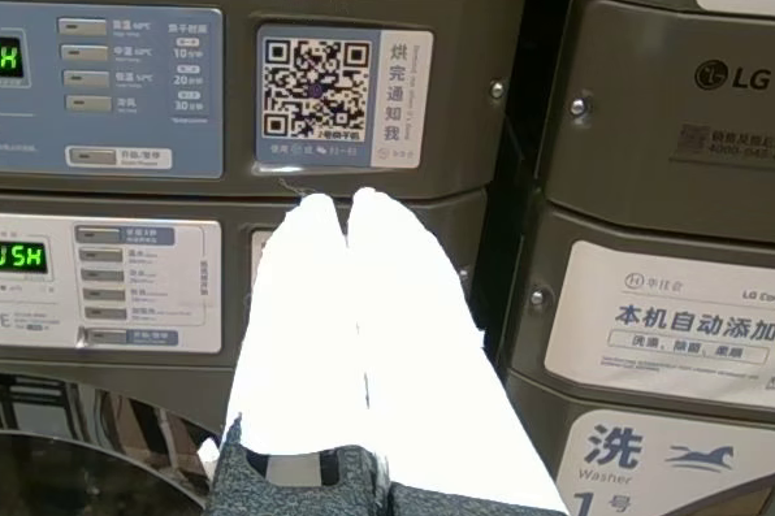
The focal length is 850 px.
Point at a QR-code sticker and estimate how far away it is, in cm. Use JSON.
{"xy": [337, 98], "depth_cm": 49.6}
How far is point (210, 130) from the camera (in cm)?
50.3
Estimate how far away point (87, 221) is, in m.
0.536
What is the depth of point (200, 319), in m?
0.575
